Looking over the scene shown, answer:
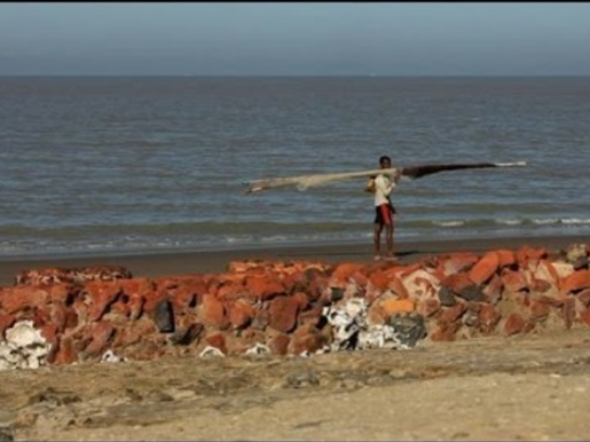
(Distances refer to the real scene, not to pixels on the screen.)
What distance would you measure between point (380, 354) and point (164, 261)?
933 centimetres

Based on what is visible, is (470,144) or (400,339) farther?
(470,144)

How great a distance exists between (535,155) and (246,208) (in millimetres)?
20871

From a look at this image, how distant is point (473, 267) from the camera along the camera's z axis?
544 inches

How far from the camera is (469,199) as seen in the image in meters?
33.4

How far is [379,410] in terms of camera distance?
32.5 feet

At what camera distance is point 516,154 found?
169ft

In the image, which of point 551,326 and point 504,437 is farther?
point 551,326

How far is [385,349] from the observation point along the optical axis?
1314cm

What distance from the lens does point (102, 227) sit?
2848cm

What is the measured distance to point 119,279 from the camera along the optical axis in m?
13.9

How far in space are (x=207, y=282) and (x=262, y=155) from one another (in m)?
36.8

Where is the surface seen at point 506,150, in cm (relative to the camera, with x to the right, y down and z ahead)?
(730, -243, 5369)

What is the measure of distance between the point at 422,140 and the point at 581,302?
45.9 m

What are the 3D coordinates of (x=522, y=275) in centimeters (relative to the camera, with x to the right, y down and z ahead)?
(205, 49, 1398)

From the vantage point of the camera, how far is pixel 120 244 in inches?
1006

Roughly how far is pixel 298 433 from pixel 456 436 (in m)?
0.97

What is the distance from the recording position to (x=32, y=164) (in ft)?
144

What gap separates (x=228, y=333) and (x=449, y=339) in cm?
195

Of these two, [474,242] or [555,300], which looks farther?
[474,242]

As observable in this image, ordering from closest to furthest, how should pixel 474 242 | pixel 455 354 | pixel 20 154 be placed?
pixel 455 354
pixel 474 242
pixel 20 154

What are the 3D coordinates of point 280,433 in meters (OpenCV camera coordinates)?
(-0.09, 1.28, 9.39)

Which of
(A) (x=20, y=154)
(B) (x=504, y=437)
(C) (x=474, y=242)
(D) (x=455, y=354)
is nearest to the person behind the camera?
(B) (x=504, y=437)
